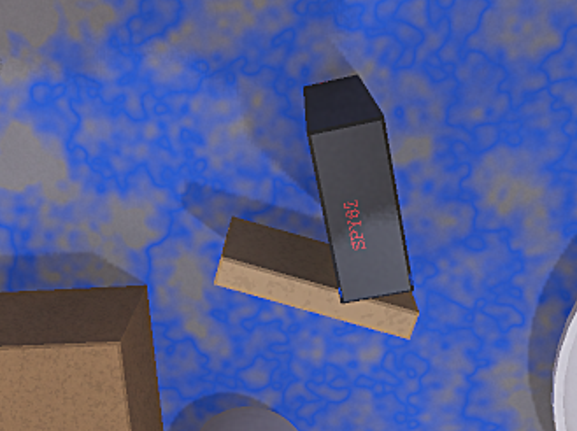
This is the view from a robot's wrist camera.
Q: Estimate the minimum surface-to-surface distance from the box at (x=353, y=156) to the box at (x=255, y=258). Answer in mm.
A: 9
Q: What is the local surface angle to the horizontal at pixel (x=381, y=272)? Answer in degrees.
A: 0
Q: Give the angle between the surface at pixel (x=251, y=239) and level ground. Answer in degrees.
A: 90
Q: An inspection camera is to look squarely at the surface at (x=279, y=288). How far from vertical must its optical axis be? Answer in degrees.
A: 0
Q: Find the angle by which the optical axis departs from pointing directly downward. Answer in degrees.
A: 15
